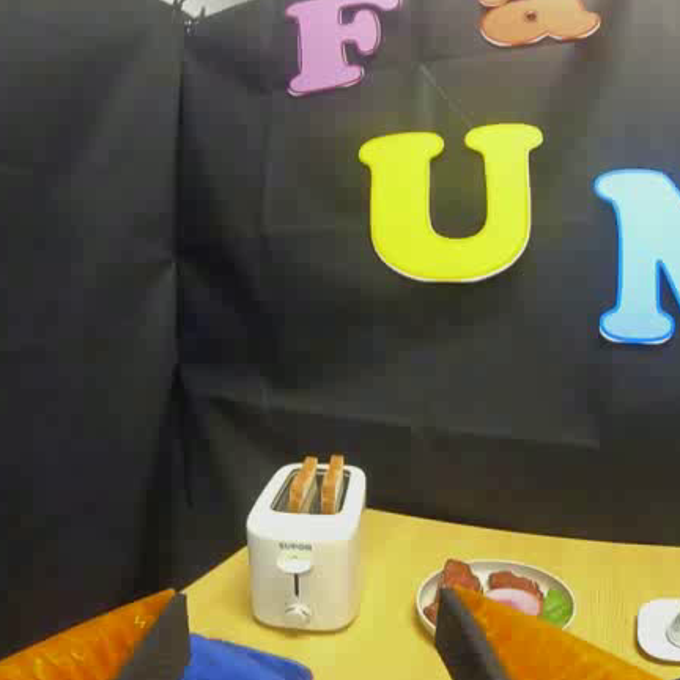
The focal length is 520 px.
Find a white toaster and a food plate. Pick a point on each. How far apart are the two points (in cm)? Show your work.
White toaster: at (306, 570), depth ≈ 50.5 cm
Food plate: at (543, 578), depth ≈ 59.1 cm
Gap in the image plane ≈ 31.2 cm
Depth gap = 59.1 - 50.5 = 8.6 cm
Distance = √(gap in the image plane² + depth gap²) = √(31.2² + 8.6²) = 32.4 cm
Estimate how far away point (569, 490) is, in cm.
74.4
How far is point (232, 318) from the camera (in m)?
1.064
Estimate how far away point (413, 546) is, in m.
0.726
